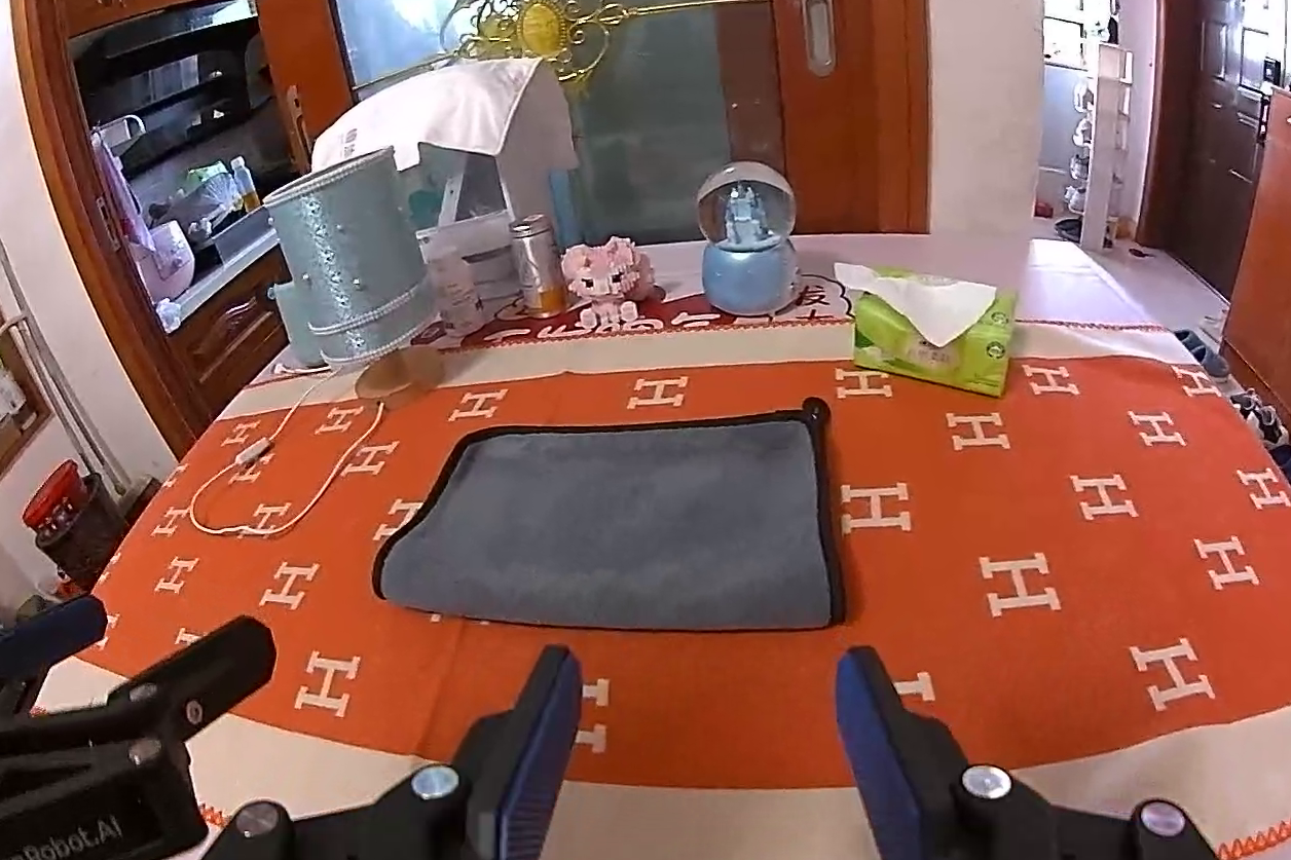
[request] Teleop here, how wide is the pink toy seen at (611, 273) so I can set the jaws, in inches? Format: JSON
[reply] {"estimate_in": 3.4}
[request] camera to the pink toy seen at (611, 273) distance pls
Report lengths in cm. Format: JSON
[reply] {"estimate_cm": 61.4}
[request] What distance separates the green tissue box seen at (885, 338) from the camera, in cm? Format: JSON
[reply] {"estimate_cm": 49.2}
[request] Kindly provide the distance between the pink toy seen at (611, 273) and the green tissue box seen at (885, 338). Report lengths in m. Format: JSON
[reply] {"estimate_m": 0.292}
